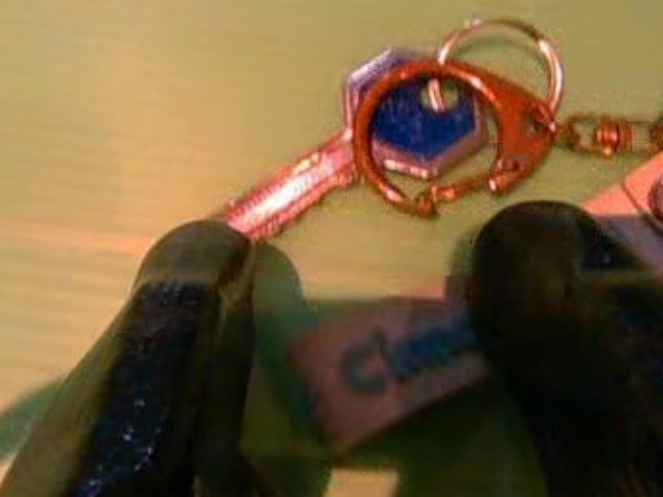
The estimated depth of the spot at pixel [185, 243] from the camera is 8.9 cm.
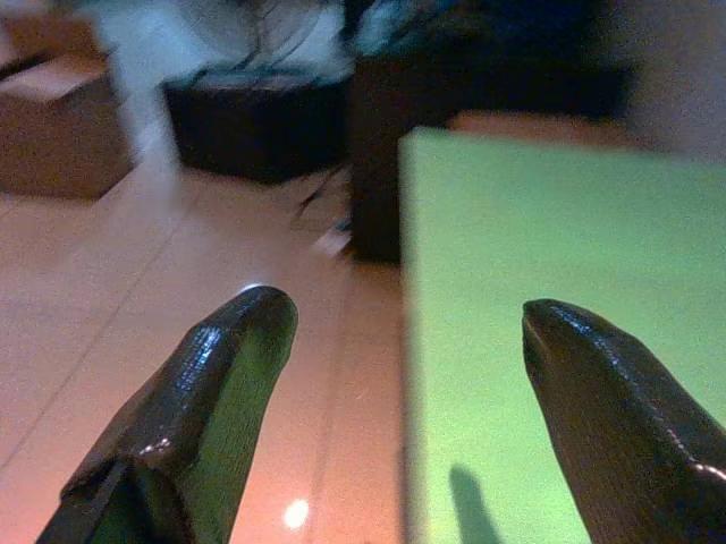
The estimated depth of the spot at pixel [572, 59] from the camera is 85.7 cm.
